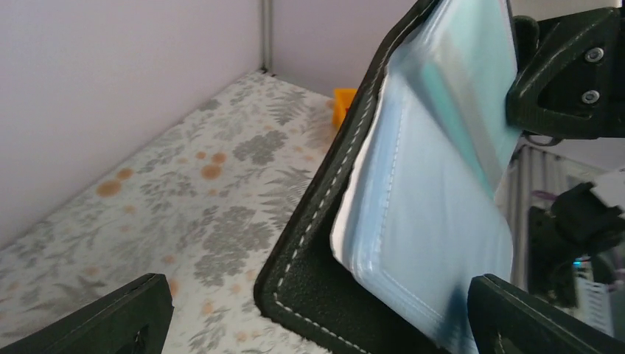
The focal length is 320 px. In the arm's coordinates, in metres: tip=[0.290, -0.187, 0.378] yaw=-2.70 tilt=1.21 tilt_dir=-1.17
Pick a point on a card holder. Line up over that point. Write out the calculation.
Card holder: at (311, 298)
Where the gripper would land: (319, 291)
Gap right in the image ≈ -0.004 m
Gap up in the image ≈ -0.015 m
Image right, in the arm's axes = (cos(yaw), sin(yaw)) = (cos(-2.70), sin(-2.70)) = (-0.904, -0.427)
Image up, in the arm's axes = (-sin(yaw), cos(yaw)) = (0.427, -0.904)
Move = gap right × image right + gap up × image up = -0.004 × (-0.904, -0.427) + (-0.015) × (0.427, -0.904) = (-0.003, 0.015) m
Goal = tip + move = (0.290, -0.187) + (-0.003, 0.015) = (0.287, -0.172) m
Distance to move = √((-0.003)² + 0.015²) = 0.015 m
Lined up already (within 0.02 m)? 0.015 < 0.02, so yes
